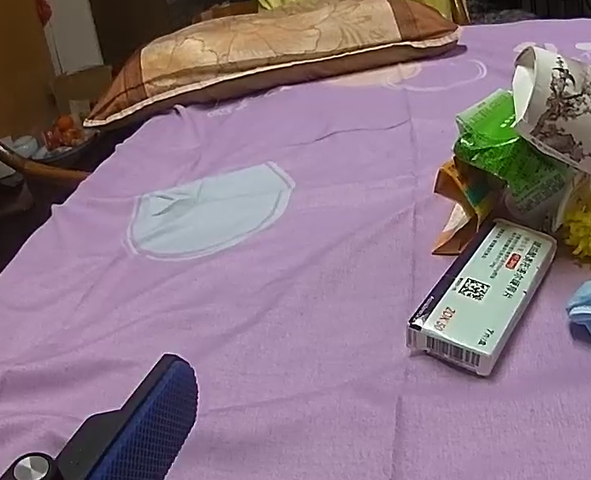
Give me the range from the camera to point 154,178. ~55.0 cm
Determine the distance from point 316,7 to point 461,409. ~74.5 cm
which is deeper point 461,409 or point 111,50 point 111,50
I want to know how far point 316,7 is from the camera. ~80.7 cm
